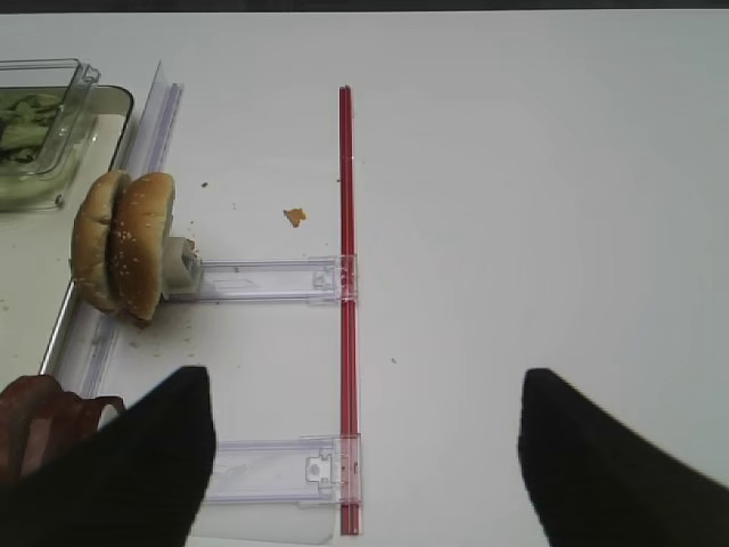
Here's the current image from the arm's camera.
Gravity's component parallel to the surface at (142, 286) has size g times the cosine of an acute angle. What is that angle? 16°
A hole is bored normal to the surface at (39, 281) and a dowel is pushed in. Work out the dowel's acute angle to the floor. 89°
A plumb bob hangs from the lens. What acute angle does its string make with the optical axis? 35°
